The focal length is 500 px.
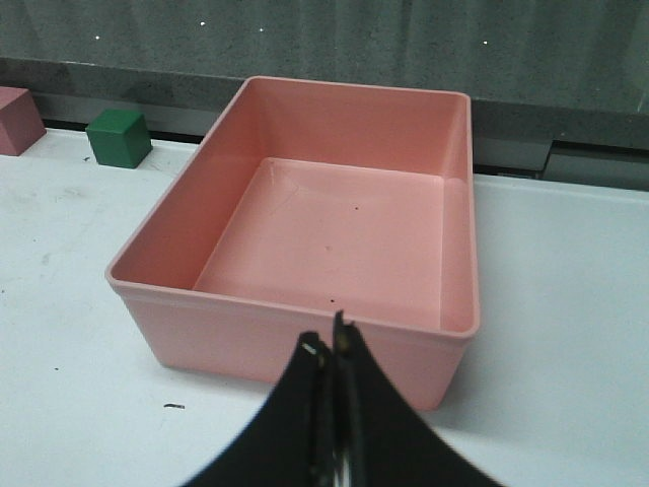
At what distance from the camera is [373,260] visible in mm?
474

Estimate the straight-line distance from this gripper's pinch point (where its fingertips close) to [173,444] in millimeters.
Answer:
279

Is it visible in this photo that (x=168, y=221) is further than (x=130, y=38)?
No

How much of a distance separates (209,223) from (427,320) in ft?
0.71

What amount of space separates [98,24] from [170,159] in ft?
0.73

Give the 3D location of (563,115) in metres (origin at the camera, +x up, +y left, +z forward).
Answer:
(0.120, -0.249, 0.518)

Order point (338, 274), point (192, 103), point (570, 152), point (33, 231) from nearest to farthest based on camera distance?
point (338, 274), point (33, 231), point (570, 152), point (192, 103)

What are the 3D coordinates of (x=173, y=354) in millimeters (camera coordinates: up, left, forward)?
(-91, 110, 373)

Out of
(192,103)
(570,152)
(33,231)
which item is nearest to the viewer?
(33,231)

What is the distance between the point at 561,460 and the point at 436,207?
26.6 cm

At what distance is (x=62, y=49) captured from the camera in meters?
0.61

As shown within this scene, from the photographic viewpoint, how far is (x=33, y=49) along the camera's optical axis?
60.8 centimetres

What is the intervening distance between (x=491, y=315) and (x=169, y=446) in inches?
10.79

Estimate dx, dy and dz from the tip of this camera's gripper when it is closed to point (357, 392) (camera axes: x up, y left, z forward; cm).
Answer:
(0.5, -0.3, -3.1)

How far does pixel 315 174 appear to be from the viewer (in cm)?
57.7

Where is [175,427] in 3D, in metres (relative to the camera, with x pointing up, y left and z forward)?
(-0.139, 0.103, 0.357)

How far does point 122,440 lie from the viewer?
13.78 inches

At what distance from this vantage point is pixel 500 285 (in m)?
0.45

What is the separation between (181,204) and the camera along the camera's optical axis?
41.1cm

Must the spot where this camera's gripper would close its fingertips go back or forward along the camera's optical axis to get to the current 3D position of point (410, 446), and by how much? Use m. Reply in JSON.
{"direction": "back", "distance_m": 0.047}

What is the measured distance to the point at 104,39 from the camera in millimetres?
627

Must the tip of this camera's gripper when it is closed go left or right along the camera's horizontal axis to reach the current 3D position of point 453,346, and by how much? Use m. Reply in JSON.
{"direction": "right", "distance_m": 0.076}

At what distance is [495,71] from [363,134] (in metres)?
0.17

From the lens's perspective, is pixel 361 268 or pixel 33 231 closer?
pixel 361 268

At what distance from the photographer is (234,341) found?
1.126 feet

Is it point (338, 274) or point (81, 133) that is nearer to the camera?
point (338, 274)

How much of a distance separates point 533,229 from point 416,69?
0.22 m
